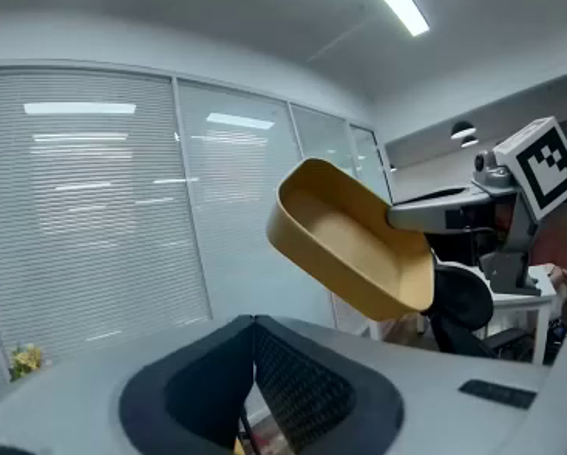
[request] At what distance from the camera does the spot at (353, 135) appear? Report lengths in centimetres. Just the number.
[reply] 274
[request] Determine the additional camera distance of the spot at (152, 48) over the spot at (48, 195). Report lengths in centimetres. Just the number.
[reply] 35
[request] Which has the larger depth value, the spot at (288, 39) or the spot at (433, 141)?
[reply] spot at (433, 141)
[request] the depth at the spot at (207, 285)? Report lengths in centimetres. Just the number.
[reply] 125
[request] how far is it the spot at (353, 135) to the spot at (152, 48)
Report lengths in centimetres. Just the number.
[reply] 237
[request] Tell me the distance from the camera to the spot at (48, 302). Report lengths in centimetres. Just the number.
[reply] 70
